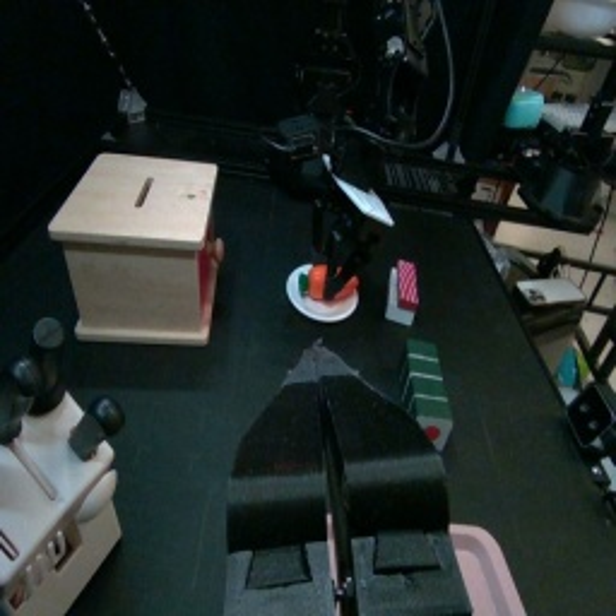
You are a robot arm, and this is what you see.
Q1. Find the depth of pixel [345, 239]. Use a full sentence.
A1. Looking through the camera, pixel [345, 239] is about 503 mm away.

